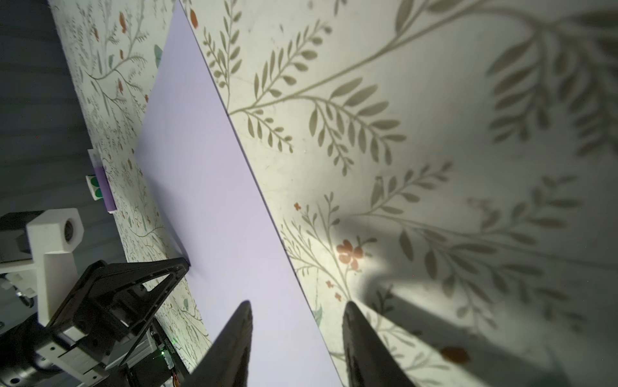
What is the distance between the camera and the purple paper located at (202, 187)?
16.5 centimetres
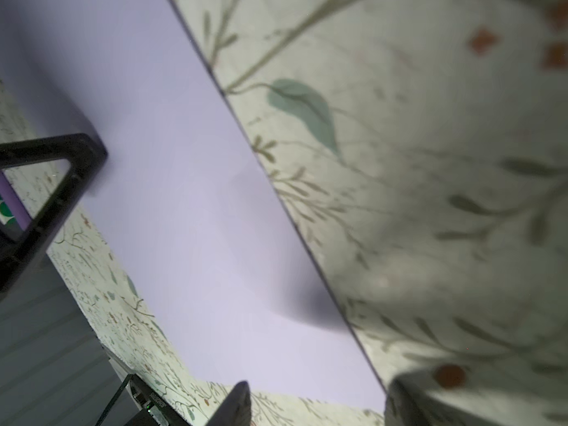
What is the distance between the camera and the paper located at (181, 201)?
11.9 centimetres
